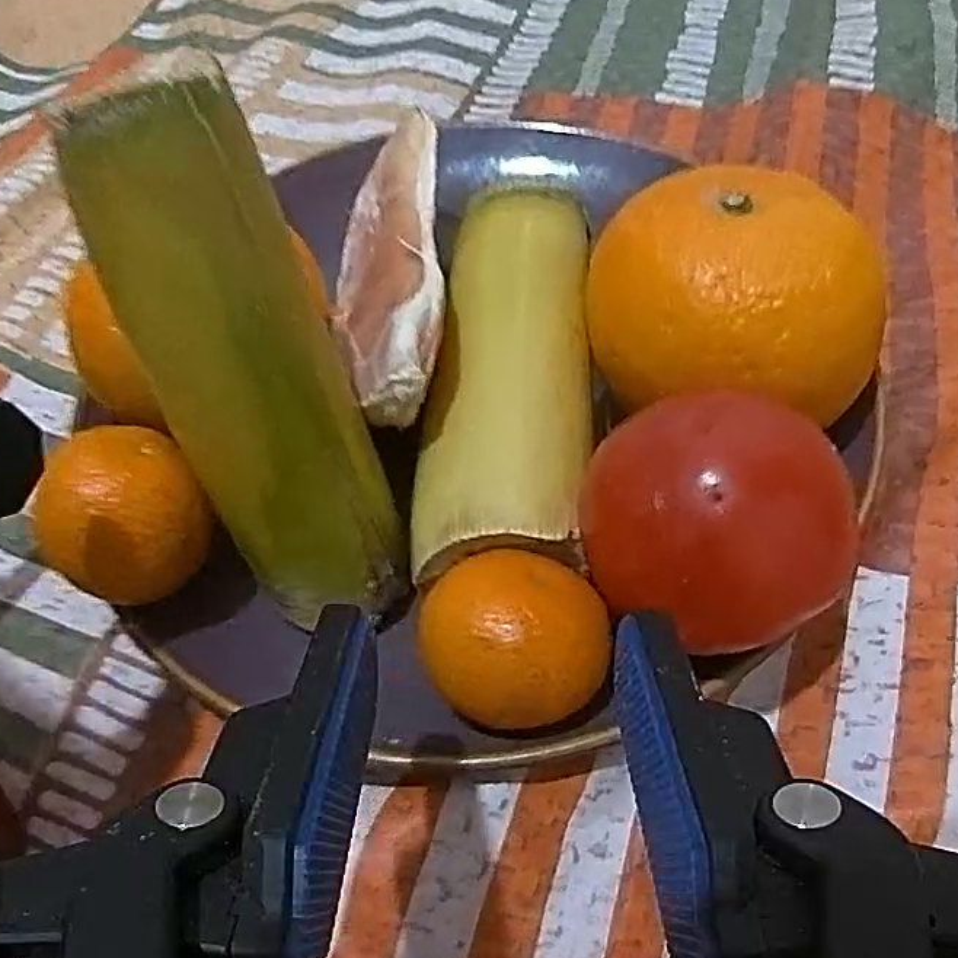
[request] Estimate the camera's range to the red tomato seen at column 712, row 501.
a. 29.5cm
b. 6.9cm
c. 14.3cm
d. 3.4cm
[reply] c
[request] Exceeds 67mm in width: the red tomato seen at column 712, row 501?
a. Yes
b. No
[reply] b
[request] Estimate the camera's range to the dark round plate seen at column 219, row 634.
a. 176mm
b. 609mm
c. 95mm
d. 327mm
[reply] a
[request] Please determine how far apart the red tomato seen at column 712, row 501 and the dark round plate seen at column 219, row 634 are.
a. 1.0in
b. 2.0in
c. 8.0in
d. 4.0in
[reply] d
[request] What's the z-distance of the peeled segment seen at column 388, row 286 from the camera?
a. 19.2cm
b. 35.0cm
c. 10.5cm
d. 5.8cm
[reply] a
